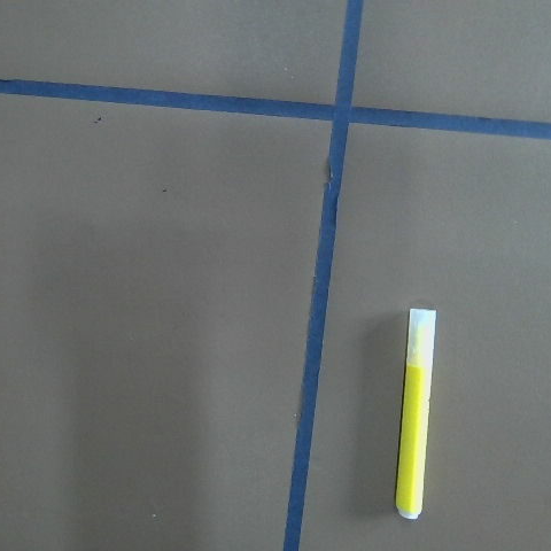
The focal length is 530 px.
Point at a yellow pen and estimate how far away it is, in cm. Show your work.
Pixel: (421, 324)
Opposite edges: (407, 518), (423, 309)
Size in the image = √((423 - 407)² + (518 - 309)²) = 210 px
Actual size ≈ 13.2 cm
Distance = focal length · actual size / size in the image = 530 · 13.2 / 210 = 33.3 cm
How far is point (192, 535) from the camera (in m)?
0.356
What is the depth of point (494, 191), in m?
0.336
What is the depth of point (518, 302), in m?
0.337
